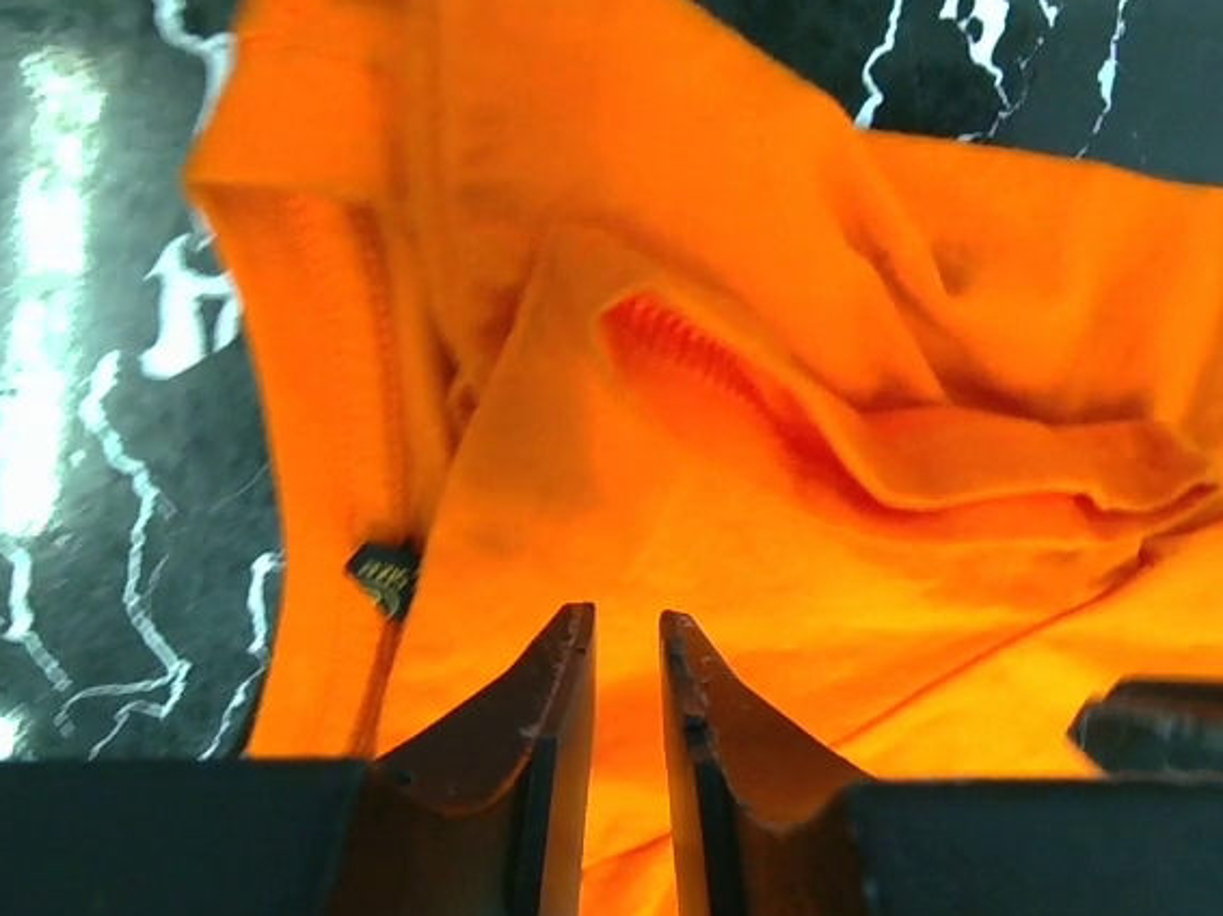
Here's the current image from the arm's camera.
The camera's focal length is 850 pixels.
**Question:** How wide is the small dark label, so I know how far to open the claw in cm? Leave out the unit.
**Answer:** 1.3

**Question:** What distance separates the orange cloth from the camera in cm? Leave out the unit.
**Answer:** 17.2

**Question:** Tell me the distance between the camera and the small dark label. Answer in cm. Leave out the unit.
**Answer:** 15.4

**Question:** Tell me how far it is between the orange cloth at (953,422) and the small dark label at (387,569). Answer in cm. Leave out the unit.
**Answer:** 11.6

